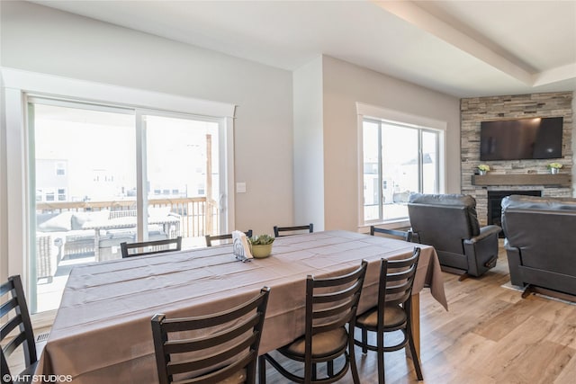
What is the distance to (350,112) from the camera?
3.89 meters

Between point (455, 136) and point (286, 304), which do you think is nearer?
point (286, 304)

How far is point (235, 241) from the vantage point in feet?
6.37

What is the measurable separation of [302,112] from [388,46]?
1306 mm

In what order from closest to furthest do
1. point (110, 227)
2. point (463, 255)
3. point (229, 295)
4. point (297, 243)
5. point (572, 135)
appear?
point (229, 295) → point (297, 243) → point (110, 227) → point (463, 255) → point (572, 135)

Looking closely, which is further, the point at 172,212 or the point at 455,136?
the point at 455,136

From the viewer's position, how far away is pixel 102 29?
2.77 meters

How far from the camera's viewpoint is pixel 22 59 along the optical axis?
8.02 ft

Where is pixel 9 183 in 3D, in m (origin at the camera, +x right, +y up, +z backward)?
(-2.39, 0.08, -2.40)

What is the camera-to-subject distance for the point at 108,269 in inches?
65.6

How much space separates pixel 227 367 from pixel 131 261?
3.60 feet

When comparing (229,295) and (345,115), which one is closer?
(229,295)

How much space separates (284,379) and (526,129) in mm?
6599

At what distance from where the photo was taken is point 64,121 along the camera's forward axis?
274 centimetres

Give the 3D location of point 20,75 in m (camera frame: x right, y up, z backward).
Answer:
(-2.32, 1.01, -2.43)

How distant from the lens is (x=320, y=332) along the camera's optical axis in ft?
4.64

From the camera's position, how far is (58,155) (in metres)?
2.72

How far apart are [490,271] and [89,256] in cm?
507

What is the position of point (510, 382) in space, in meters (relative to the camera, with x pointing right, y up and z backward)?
(1.42, -1.21, -1.79)

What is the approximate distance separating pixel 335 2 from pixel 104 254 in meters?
3.38

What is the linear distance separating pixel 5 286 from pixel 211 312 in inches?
39.6

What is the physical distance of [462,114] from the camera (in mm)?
5801

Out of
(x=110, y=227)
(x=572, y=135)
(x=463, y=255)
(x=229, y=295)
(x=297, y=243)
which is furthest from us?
(x=572, y=135)
